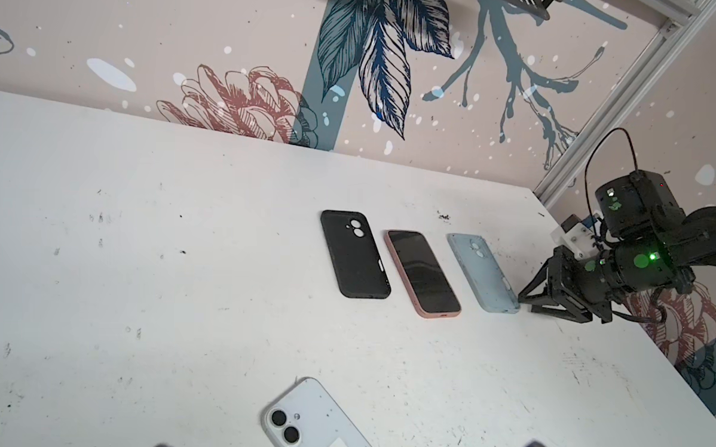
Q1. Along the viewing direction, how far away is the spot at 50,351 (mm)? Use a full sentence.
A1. Measured from the camera, the spot at 50,351 is 337 millimeters away.

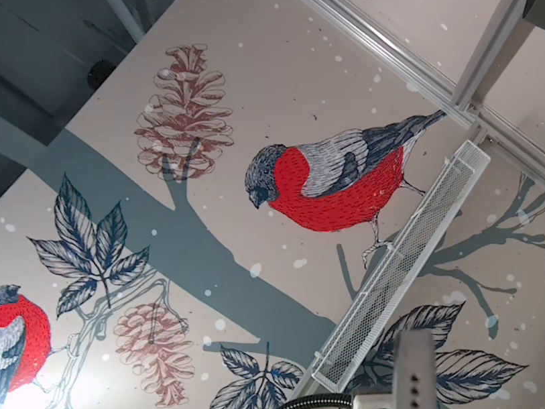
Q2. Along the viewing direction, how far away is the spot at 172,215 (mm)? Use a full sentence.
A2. Measured from the camera, the spot at 172,215 is 871 millimeters away.

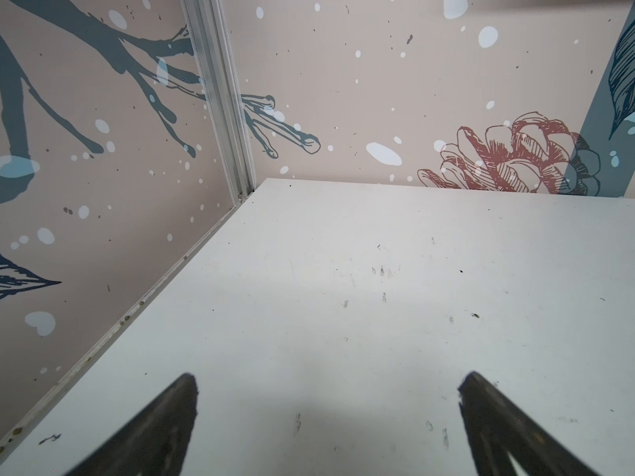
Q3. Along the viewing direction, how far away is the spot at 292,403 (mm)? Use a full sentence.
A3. Measured from the camera, the spot at 292,403 is 200 millimeters away.

